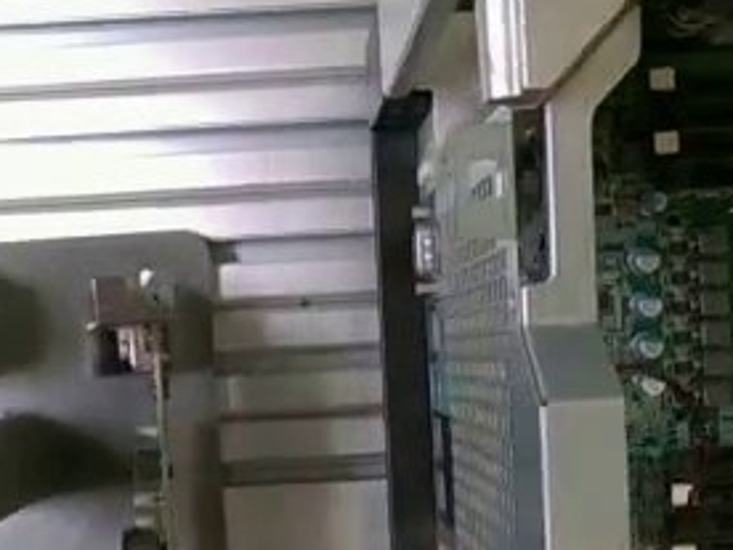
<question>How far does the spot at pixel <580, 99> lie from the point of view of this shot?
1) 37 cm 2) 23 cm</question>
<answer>2) 23 cm</answer>
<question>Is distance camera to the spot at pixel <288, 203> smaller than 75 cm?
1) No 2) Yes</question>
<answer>2) Yes</answer>
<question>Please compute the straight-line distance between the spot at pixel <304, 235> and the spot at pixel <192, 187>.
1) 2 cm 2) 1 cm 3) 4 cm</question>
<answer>3) 4 cm</answer>
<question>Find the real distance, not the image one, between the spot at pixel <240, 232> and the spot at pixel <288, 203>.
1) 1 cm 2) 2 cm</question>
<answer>2) 2 cm</answer>
